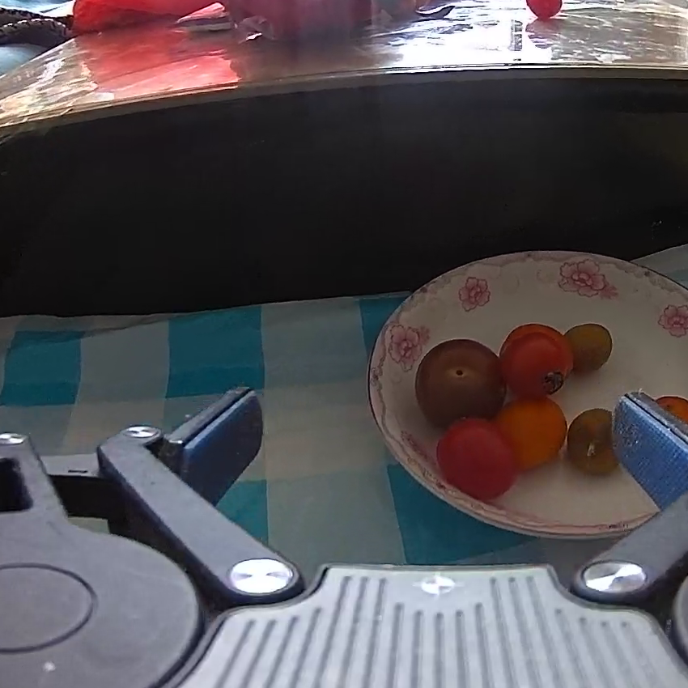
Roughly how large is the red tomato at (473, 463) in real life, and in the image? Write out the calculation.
Actual span ≈ 2.8 cm
Edges: (451, 485), (502, 435)
Apparent span = √((502 - 451)² + (485 - 435)²) = 71 px
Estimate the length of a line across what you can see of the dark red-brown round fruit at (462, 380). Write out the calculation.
Actual span ≈ 3.8 cm
Edges: (415, 389), (501, 373)
Apparent span = √((501 - 415)² + (389 - 373)²) = 87 px
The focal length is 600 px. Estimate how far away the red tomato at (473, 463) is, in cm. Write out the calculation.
Depth = focal length × actual span / apparent span = 600 × 2.8 / 71 = 23.7 cm
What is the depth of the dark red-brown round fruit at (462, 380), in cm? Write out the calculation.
Depth = focal length × actual span / apparent span = 600 × 3.8 / 87 = 26.2 cm
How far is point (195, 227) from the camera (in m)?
0.311
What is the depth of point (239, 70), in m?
0.291
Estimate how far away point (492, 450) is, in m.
0.226
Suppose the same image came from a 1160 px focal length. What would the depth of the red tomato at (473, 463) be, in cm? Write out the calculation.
Depth = focal length × actual span / apparent span = 1160 × 2.8 / 71 = 45.7 cm
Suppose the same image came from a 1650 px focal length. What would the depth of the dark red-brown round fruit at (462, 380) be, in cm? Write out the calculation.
Depth = focal length × actual span / apparent span = 1650 × 3.8 / 87 = 72.1 cm
